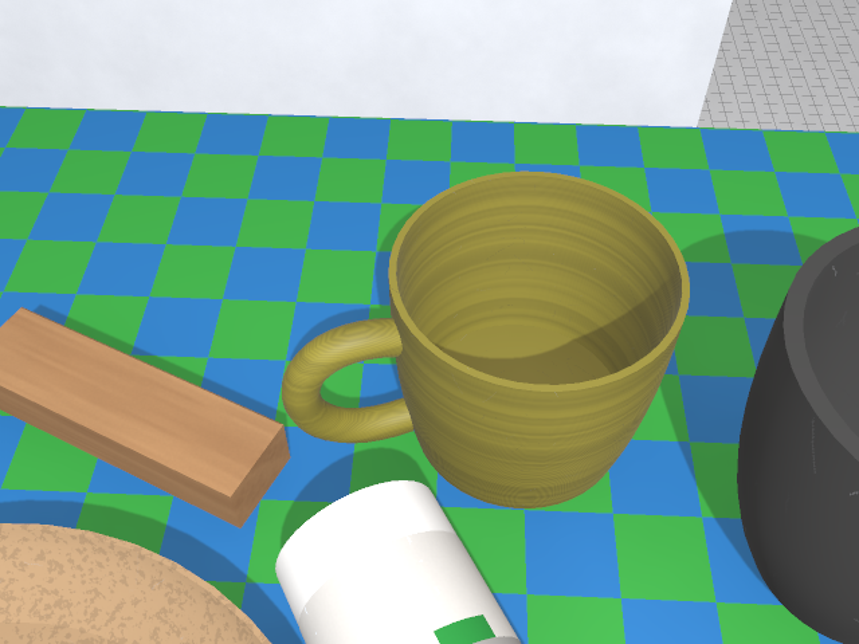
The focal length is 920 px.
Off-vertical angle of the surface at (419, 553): 70 degrees
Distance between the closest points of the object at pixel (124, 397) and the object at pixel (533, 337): 0.8 centimeters
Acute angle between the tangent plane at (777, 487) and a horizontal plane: 86 degrees
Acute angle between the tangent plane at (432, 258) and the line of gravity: 2 degrees
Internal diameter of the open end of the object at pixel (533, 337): 7.1 centimeters
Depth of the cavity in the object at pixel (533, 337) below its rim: 5.8 centimeters
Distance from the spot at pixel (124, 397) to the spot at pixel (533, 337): 12.4 centimeters
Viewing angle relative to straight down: 40 degrees
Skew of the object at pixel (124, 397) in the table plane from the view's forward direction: 64 degrees
